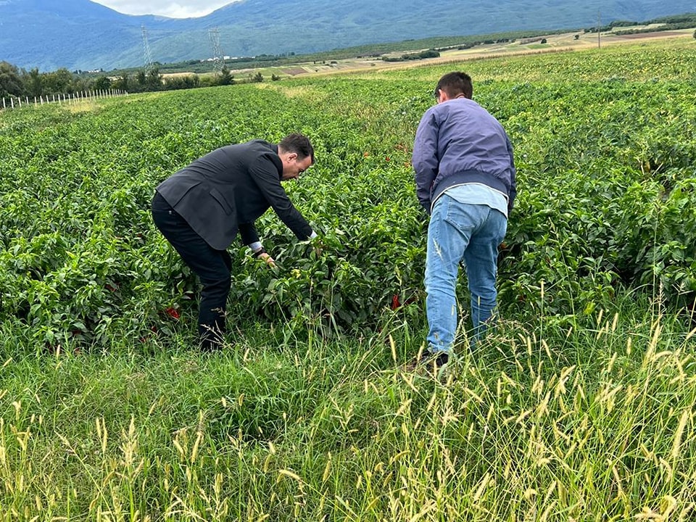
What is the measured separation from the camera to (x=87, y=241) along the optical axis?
5.48 m

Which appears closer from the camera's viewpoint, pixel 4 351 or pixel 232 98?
pixel 4 351

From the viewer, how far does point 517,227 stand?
4.48 m

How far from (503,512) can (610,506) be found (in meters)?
0.46

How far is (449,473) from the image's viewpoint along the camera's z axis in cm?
245

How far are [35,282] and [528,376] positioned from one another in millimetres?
3954

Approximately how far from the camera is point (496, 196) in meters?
3.53

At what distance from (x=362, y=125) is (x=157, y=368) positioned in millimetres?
13824

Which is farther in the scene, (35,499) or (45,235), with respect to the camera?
(45,235)

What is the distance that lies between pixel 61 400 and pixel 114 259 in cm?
165

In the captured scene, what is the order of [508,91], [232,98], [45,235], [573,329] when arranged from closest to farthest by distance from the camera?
[573,329], [45,235], [508,91], [232,98]

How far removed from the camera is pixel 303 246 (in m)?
4.56

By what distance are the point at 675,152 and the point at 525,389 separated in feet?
20.4

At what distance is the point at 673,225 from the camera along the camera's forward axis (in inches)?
160

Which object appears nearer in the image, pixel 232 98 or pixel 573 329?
pixel 573 329

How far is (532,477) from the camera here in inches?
88.5

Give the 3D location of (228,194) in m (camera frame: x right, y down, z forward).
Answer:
(-0.98, -0.54, 4.20)

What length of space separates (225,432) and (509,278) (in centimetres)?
268

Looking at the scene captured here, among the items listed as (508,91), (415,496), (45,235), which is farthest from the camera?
(508,91)

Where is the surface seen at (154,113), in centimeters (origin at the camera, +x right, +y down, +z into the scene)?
(-888, -676, 2353)

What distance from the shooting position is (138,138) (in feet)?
48.7

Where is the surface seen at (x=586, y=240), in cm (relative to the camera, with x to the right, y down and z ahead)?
(207, -18, 445)

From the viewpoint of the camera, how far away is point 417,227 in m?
4.84
